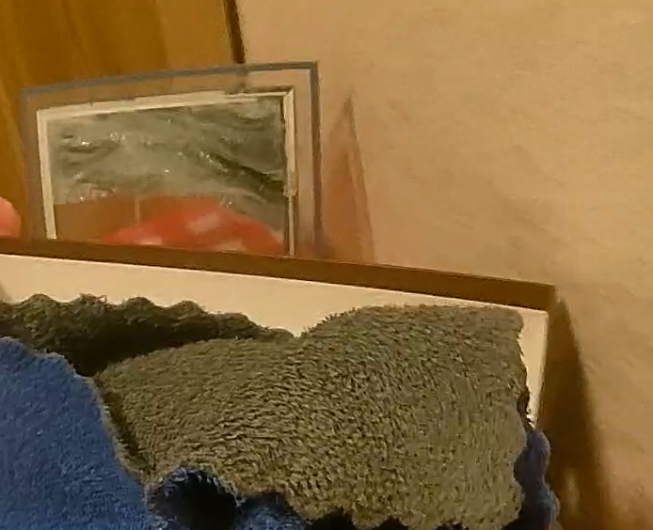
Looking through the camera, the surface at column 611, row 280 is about 26.5 centimeters away.
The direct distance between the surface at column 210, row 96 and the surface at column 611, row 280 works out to 27.9 centimeters.
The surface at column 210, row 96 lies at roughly 44.0 centimeters from the camera.
